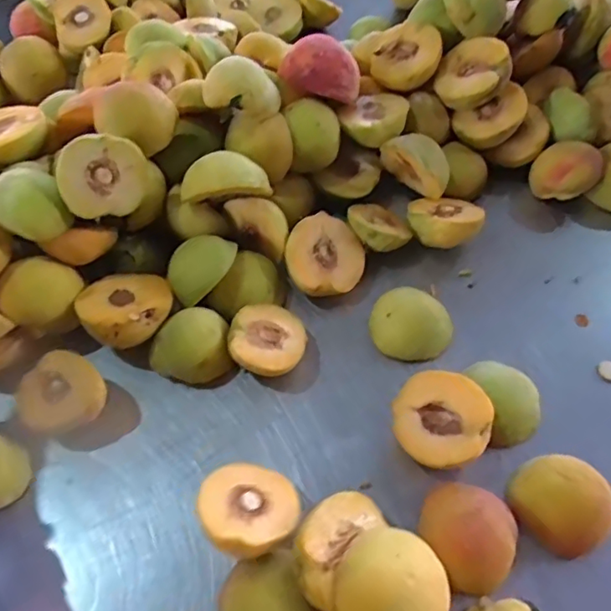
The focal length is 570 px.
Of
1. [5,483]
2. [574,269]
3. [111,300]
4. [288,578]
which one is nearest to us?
[288,578]

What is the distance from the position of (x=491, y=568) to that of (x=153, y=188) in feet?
1.132

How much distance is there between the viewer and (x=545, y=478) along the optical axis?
0.351m

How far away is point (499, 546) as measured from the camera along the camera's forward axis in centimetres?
33.4

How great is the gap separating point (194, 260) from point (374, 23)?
1.092ft

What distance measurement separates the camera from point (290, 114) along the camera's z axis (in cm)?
44.6

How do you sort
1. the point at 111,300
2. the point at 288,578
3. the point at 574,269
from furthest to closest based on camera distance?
the point at 574,269 > the point at 111,300 > the point at 288,578

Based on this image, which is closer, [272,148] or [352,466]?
[352,466]

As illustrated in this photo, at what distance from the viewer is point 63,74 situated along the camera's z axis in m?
0.573

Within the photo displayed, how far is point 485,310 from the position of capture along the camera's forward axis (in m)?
0.443

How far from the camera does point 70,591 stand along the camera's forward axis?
13.44 inches

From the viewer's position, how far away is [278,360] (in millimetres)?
396

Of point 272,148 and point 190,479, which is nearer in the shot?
point 190,479

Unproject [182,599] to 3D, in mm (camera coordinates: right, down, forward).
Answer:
(-73, 176, 340)

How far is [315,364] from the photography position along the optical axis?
422mm

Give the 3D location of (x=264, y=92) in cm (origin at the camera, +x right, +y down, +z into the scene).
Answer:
(-3.1, -16.4, 43.8)

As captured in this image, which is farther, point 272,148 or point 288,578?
point 272,148

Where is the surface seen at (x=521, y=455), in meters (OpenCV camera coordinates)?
(0.145, 0.101, 0.382)

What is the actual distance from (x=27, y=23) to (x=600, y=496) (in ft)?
2.237

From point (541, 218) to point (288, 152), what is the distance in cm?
22.6

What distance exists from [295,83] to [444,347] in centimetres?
23.7

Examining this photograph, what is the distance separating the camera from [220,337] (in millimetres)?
408

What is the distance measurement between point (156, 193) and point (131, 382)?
0.475 feet
